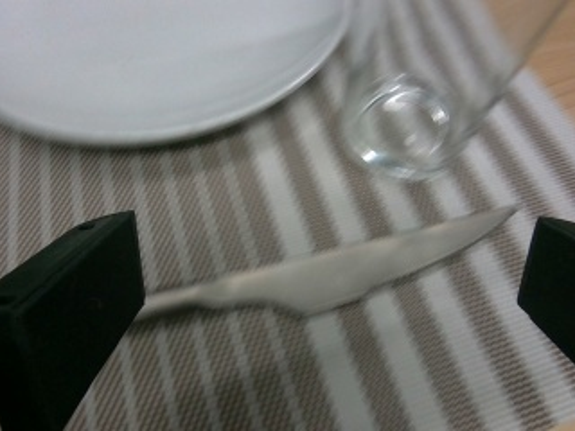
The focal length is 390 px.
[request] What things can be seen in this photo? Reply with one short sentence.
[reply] A knife, a white plate and a clear glass are on a striped cloth, with black gripper jaws at the edges.
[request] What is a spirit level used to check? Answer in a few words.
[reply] Whether a surface is level
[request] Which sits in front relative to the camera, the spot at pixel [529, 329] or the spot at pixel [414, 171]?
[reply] the spot at pixel [529, 329]
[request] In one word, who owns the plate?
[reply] Unknown
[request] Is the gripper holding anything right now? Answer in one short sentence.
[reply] No, the gripper's jaws are open and nothing is held between them.
